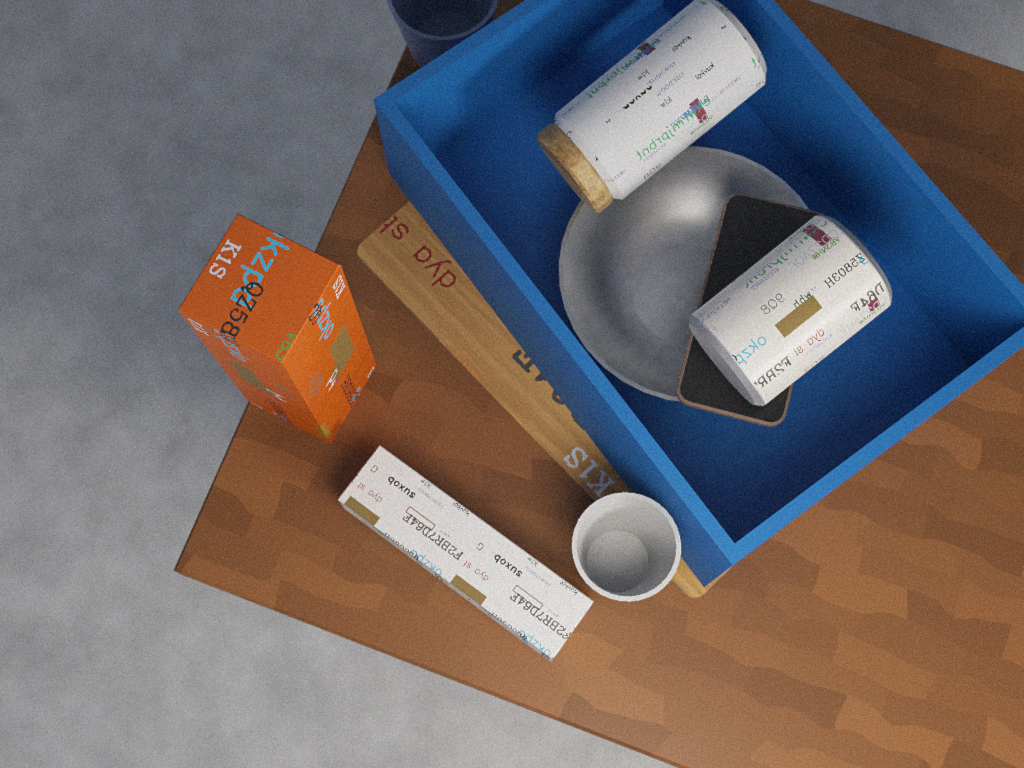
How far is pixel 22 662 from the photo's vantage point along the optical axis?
4.968 feet

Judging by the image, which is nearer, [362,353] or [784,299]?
[784,299]

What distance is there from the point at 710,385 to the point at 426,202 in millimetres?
237

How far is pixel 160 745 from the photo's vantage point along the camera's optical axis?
1.491 metres

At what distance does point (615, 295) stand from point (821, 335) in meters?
0.185

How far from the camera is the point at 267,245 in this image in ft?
2.491

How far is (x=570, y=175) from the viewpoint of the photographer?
877 millimetres

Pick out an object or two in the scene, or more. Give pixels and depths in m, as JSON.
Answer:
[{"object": "cup", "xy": [626, 546], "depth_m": 0.920}]

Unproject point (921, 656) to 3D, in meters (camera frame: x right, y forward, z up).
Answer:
(0.278, 0.906, -0.185)

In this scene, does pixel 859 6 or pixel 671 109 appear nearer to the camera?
pixel 671 109

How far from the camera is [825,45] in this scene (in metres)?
1.025

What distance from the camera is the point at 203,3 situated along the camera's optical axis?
173.3cm

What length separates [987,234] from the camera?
985 millimetres

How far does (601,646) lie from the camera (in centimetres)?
90.7

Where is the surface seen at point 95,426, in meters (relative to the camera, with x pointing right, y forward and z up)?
(-0.495, 1.586, -0.051)

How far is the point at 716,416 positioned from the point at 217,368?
828 mm

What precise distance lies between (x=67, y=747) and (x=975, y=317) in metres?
1.097

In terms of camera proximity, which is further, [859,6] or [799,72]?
[859,6]
